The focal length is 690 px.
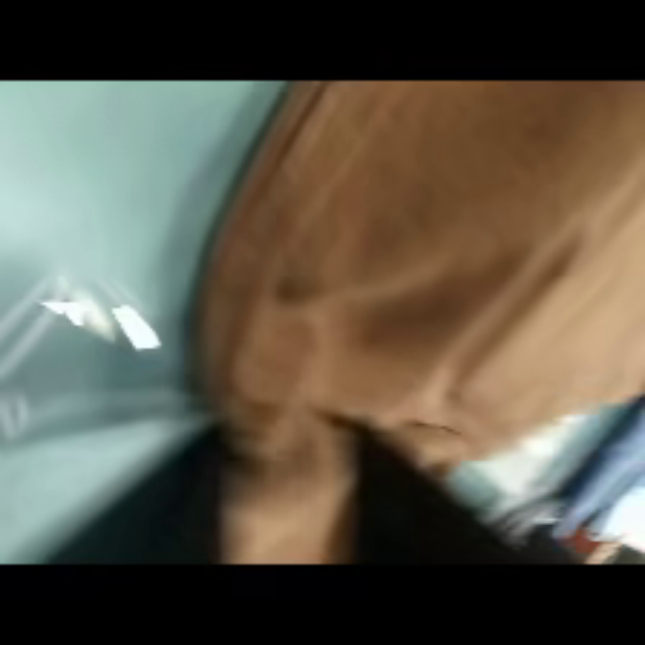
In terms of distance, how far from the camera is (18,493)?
0.150 m

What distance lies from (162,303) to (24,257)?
33mm

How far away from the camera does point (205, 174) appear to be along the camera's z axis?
0.422ft

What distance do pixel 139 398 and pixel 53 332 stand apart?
33 mm

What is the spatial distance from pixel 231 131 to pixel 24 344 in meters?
0.054

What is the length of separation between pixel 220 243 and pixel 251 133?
0.078ft

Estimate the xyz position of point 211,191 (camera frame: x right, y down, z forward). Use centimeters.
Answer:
(-1.7, -2.7, 13.2)

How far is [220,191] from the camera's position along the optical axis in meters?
0.133

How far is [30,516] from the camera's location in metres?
0.157

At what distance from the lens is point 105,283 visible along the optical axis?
5.09 inches

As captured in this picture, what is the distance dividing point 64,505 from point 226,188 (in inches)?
3.35

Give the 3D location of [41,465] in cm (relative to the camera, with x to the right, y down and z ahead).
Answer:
(-5.6, 2.8, 14.9)

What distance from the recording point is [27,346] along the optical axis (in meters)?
0.126

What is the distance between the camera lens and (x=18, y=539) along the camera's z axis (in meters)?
0.160

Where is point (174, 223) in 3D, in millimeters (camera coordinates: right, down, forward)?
(-24, -21, 131)

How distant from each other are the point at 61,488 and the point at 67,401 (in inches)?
1.09

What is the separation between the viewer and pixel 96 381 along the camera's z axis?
5.66 inches

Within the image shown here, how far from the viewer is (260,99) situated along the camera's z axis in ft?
0.415
